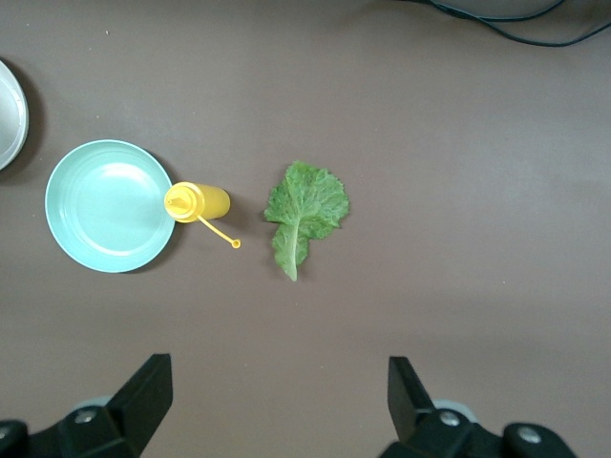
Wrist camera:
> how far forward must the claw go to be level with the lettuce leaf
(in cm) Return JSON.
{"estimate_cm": 39.5}
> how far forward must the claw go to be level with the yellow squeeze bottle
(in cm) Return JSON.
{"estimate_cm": 26.5}
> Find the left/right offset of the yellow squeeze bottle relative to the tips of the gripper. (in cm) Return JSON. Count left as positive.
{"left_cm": 12.1}
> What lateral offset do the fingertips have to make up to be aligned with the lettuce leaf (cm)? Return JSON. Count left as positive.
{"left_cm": -1.6}
